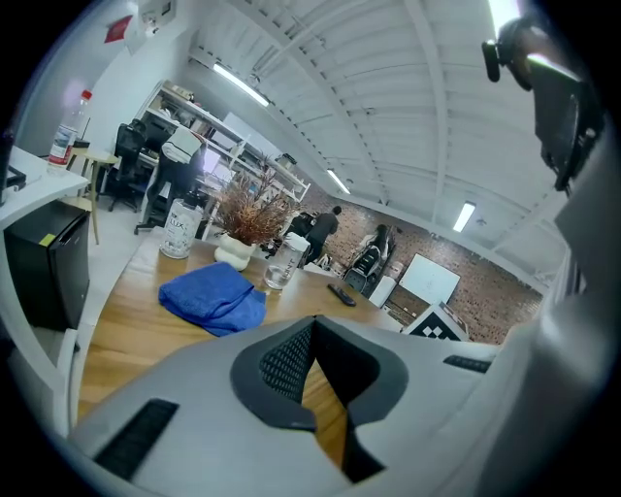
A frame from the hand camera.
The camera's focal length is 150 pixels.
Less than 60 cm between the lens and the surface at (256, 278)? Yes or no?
Yes
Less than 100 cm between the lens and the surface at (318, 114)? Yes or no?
No
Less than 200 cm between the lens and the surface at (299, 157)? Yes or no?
No
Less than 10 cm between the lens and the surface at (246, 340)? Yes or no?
Yes
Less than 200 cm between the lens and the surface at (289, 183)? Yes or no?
No
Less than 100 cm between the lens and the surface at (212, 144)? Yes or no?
No
